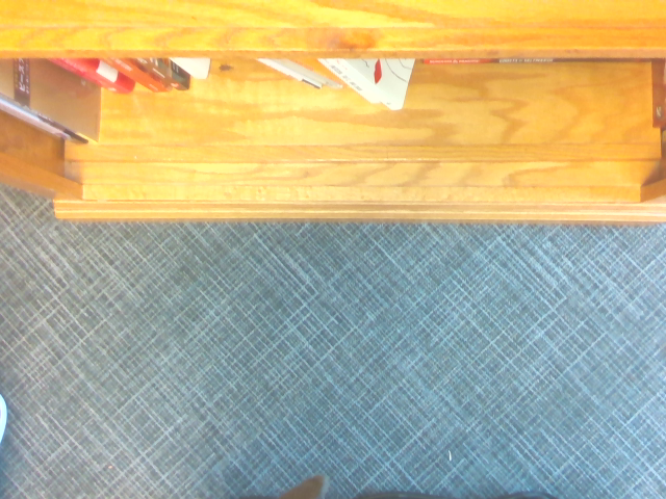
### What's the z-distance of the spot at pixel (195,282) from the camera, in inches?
approximately 35.9 inches

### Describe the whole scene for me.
The photo looks down at a wooden shelf with several books or similar items lying or leaning on it. Below the shelf is a floor covering with a crisscross pattern of fine, light lines. A few dark or brownish shapes just enter the frame at the bottom edge.

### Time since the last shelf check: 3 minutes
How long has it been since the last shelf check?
It has been 3 minutes since the last shelf check.

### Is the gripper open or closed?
It's not possible to tell, because too little of the gripper can be seen.

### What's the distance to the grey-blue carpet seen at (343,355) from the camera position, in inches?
approximately 35.5 inches

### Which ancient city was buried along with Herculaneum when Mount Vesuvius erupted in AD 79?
Pompeii was buried along with Herculaneum in that eruption.

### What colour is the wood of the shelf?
Yellowish-orange

